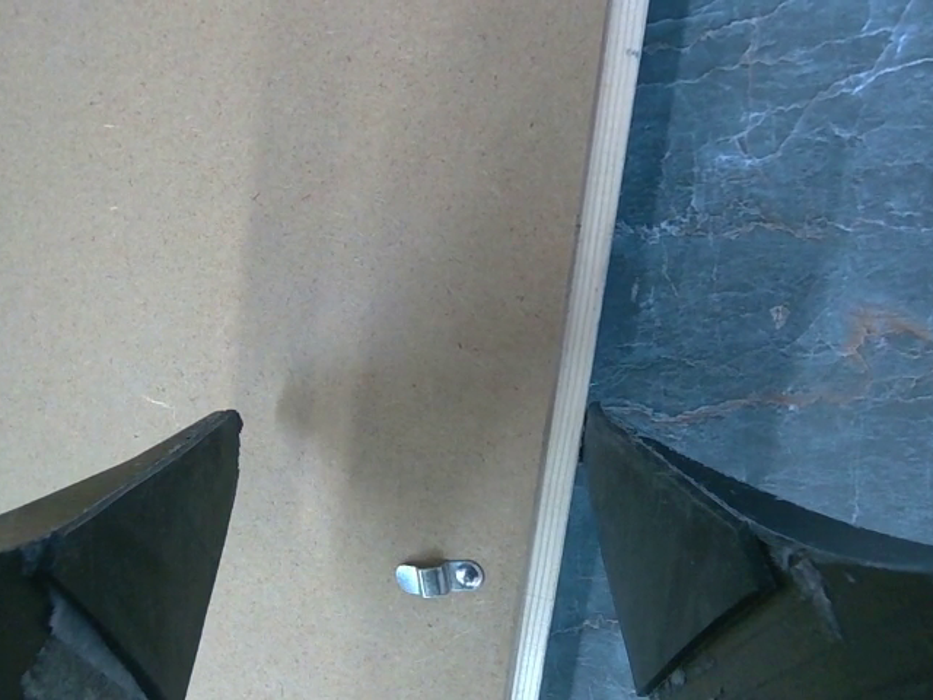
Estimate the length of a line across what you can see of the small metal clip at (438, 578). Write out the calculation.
Physical size ≈ 2.3 cm
Edge pixels: (399, 582), (483, 575)
Size in pixels = √((483 - 399)² + (582 - 575)²) = 84 px
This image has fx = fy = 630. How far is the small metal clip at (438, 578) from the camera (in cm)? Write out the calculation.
Distance from the camera = focal length · physical size / size in pixels = 630 · 2.3 / 84 = 17.2 cm
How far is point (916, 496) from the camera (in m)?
0.15
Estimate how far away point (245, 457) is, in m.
0.18
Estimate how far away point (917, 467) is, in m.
0.14
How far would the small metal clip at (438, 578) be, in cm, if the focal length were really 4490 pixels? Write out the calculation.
Distance from the camera = focal length · physical size / size in pixels = 4490 · 2.3 / 84 = 122.9 cm
